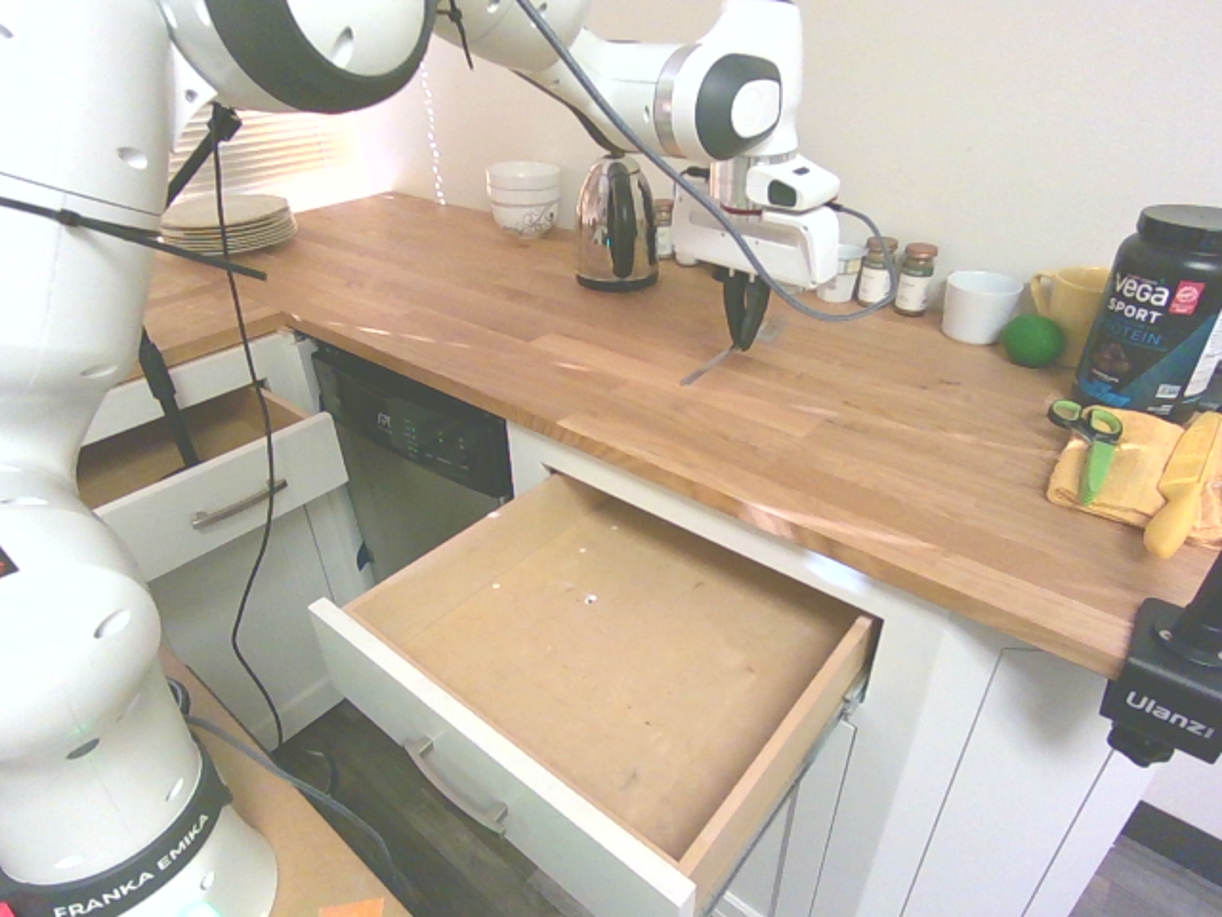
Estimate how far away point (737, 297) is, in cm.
83.1
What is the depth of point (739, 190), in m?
0.732
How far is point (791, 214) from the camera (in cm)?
71.9
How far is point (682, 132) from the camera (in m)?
0.640
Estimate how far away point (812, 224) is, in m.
0.710
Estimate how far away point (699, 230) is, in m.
0.820
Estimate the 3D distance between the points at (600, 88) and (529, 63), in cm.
18.9
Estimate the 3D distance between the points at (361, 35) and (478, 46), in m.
0.165
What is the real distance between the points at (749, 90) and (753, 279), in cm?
21.7
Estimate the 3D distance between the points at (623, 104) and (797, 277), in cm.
24.0
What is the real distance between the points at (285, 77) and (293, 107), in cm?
5.0
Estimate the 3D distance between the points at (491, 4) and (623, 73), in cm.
24.2
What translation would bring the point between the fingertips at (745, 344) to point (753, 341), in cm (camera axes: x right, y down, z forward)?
0.7, -0.3, -0.9
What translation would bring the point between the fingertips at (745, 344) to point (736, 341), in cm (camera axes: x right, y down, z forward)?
-1.2, -0.3, -0.7
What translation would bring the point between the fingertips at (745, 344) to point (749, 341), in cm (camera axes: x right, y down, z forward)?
0.1, -0.2, -1.6
